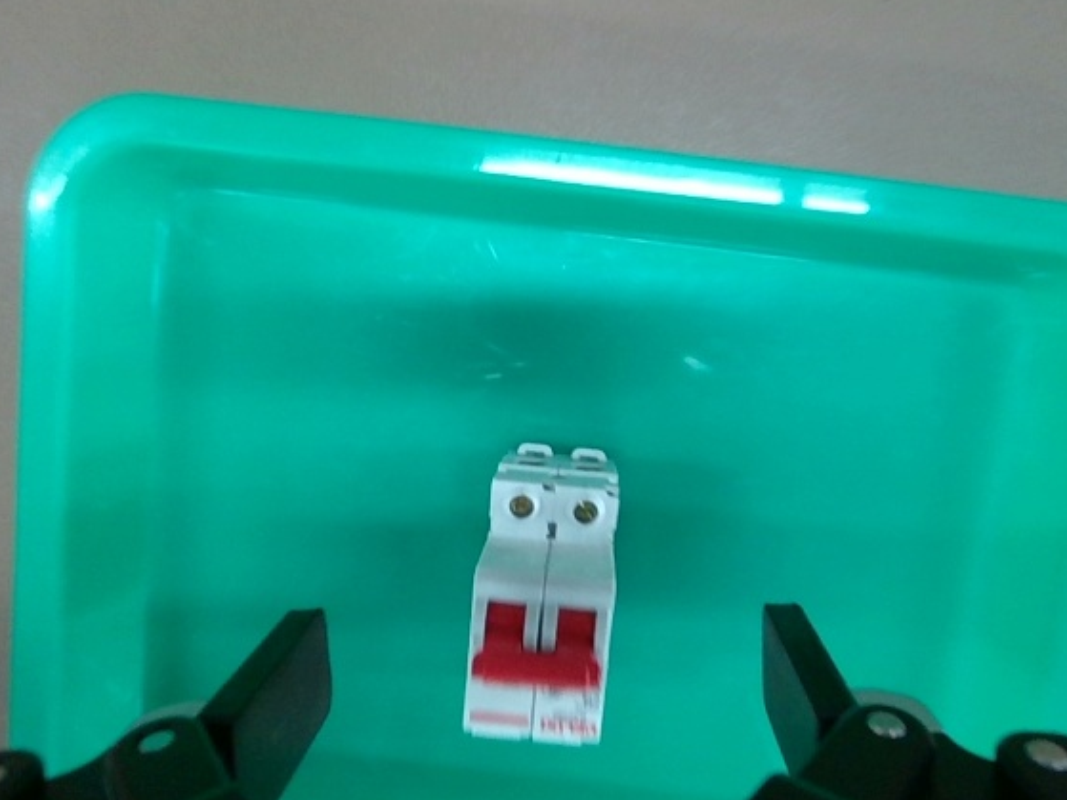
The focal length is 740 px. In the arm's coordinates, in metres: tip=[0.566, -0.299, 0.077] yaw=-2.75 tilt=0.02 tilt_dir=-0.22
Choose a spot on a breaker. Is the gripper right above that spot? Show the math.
Breaker: at (543, 623)
Going straight down, the gripper lands at: (552, 576)
Offset right in the picture ~ -0.002 m
Offset up in the picture ~ -0.011 m
Picture right, in the arm's axes = (cos(yaw), sin(yaw)) = (cos(-2.75), sin(-2.75)) = (-0.924, -0.382)
Picture up, in the arm's axes = (-sin(yaw), cos(yaw)) = (0.382, -0.924)
Move = offset right * picture right + offset up * picture up = -0.002 * (-0.924, -0.382) + (-0.011) * (0.382, -0.924) = (-0.002, 0.011) m
Goal = tip + move = (0.566, -0.299) + (-0.002, 0.011) = (0.564, -0.288) m
Distance to move = sqrt((-0.002)**2 + 0.011**2) = 0.011 m
Lined up (within 0.02 m)? 0.011 < 0.02, so yes
